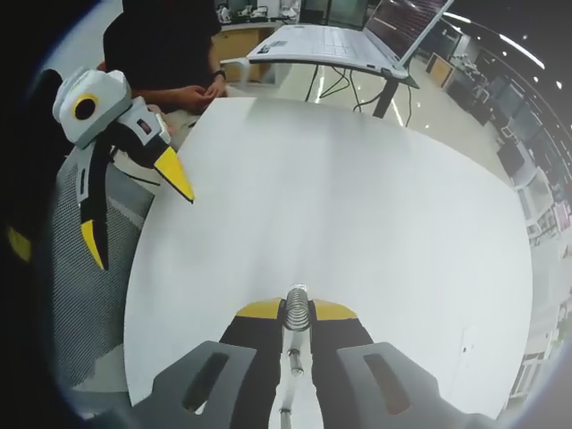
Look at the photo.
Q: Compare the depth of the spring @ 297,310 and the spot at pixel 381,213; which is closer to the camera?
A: The spring @ 297,310
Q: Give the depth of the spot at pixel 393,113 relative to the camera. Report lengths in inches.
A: 63.8 inches
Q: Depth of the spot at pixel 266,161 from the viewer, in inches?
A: 11.3 inches
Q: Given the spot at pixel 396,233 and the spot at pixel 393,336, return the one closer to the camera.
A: The spot at pixel 393,336
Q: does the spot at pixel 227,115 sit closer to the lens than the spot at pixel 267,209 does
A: No
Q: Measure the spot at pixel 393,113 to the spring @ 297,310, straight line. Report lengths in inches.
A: 87.2 inches
